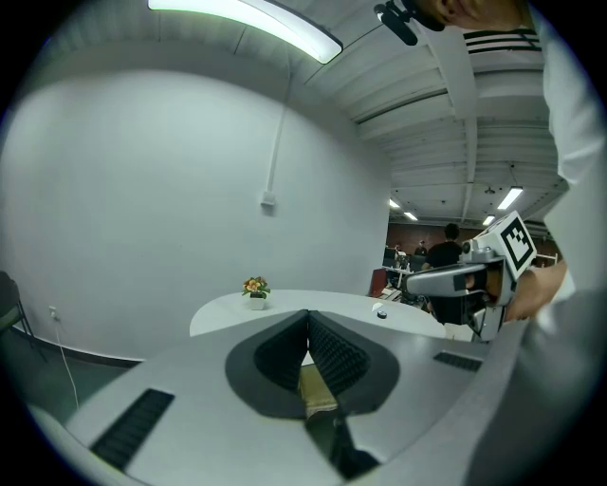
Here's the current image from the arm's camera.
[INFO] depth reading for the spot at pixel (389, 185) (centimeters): 201
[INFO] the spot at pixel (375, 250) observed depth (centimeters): 193
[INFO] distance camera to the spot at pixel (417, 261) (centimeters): 304
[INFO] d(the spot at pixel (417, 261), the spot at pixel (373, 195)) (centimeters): 258
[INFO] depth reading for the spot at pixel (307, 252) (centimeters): 122
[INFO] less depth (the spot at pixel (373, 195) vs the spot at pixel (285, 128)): spot at pixel (285, 128)
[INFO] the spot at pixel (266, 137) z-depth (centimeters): 87
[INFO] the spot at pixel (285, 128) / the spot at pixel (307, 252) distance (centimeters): 103
